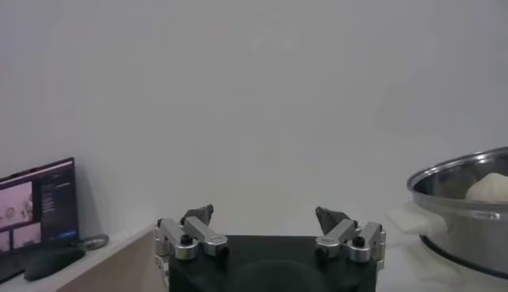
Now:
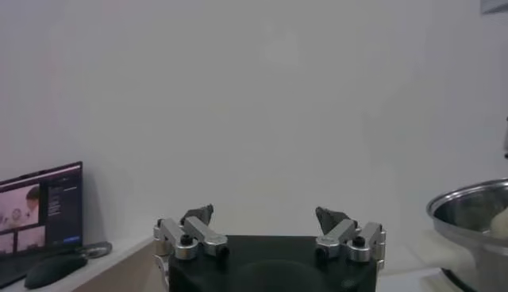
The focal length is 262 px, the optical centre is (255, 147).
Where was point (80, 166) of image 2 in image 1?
[72, 162]
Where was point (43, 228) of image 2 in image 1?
[38, 224]
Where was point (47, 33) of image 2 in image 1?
[28, 29]
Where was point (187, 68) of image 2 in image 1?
[174, 60]
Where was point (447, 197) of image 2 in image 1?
[426, 173]
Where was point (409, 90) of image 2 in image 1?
[392, 73]
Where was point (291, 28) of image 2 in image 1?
[276, 16]
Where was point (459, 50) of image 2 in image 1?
[438, 32]
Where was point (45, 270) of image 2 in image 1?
[44, 262]
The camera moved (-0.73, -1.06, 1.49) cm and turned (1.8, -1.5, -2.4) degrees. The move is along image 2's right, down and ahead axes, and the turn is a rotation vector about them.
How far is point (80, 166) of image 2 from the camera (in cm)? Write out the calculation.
Match in image 1: (72, 162)
Lens distortion: small
Corrected for the turn = (72, 162) rotated by (-1.8, 1.5, 2.4) degrees = (81, 163)
Shift in y = 163 - 166 = -3 px, too small to triangulate
Estimated depth ≈ 77.5 cm
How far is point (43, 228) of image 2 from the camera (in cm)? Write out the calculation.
Match in image 1: (38, 224)
Lens distortion: small
Corrected for the turn = (38, 224) rotated by (-1.8, 1.5, 2.4) degrees = (44, 222)
Shift in y = 222 - 228 = -6 px, too small to triangulate
Estimated depth ≈ 76.0 cm
